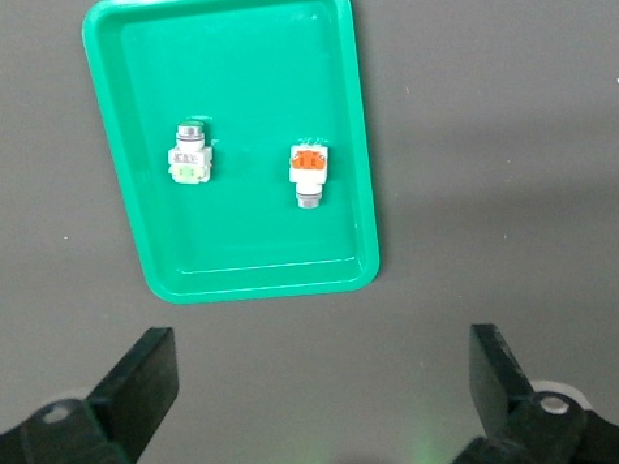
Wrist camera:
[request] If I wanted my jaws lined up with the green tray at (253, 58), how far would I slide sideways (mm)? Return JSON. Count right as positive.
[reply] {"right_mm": -97}
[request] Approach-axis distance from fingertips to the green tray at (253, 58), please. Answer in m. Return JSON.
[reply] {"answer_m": 0.370}
